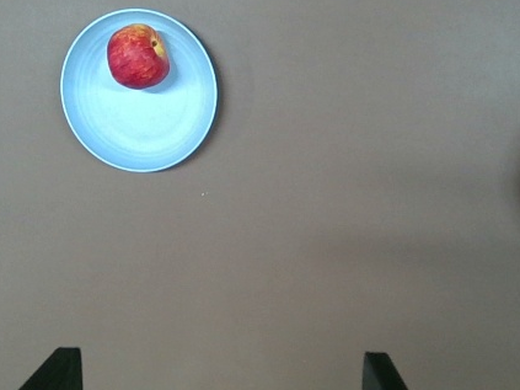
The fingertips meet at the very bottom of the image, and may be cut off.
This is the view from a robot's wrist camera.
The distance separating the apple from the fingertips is 41.7 centimeters.
